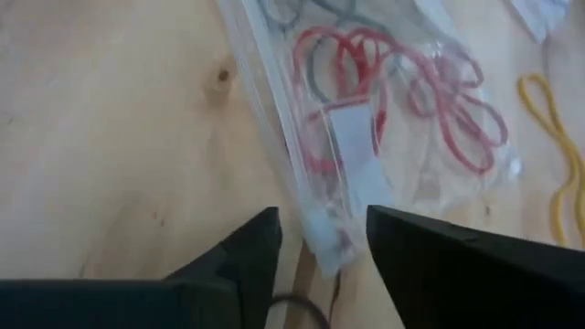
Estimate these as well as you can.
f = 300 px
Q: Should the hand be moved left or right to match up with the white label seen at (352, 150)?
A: right
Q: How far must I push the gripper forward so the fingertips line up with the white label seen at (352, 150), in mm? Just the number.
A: 30
